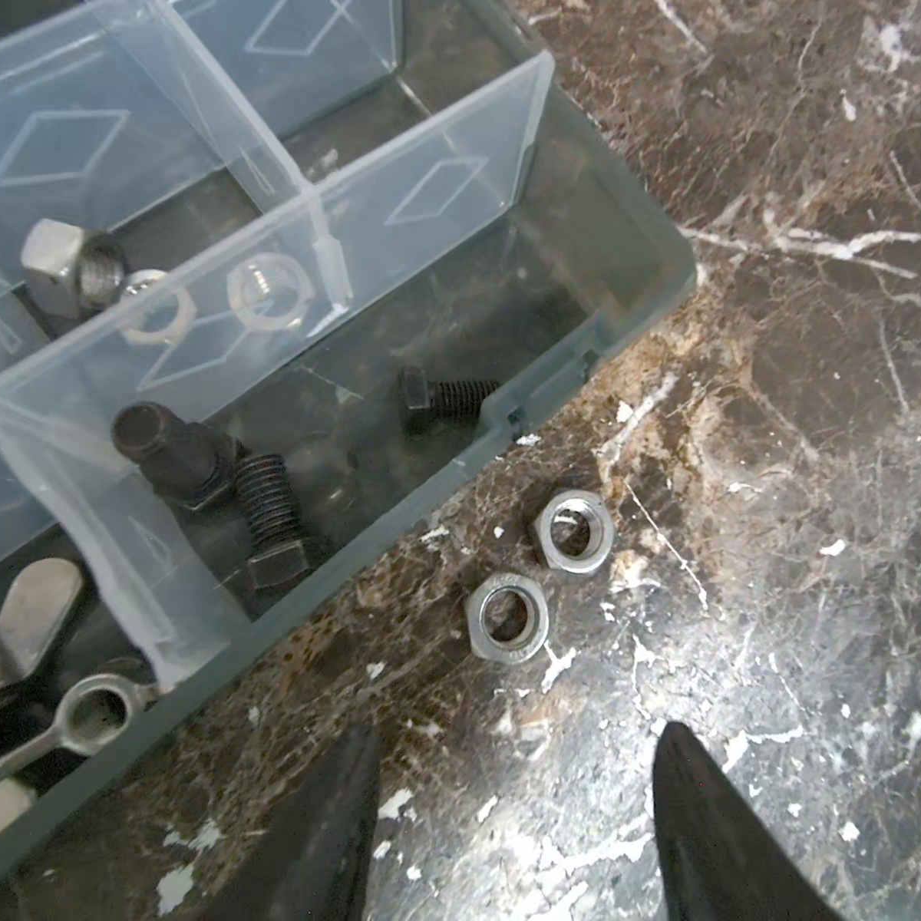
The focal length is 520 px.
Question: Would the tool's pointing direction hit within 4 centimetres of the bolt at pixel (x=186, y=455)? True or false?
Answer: False

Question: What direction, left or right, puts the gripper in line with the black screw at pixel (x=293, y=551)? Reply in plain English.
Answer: To line up with the black screw at pixel (x=293, y=551), the gripper must shift left.

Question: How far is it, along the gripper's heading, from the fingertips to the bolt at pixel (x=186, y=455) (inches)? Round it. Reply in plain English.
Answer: In the gripper's forward direction, the gap from the tips to the bolt at pixel (x=186, y=455) measures 2 inches.

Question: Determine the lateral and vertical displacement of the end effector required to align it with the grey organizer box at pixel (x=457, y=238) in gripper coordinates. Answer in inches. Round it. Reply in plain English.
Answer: The alignment correction needed for the grey organizer box at pixel (x=457, y=238) in the gripper's own frame is 1 inch left and 3 inches up.

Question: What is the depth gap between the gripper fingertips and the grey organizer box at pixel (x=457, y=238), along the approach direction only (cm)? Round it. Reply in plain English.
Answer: Along the gripper's pointing direction, the grey organizer box at pixel (x=457, y=238) lies ahead of the fingertips by 13 centimetres.

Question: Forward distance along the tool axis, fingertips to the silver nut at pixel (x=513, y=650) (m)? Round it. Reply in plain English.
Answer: Depth-wise, along the approach, the silver nut at pixel (x=513, y=650) lies in front of the fingers by 0.05 metres.

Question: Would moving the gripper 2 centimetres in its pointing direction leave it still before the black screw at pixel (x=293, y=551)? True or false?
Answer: True

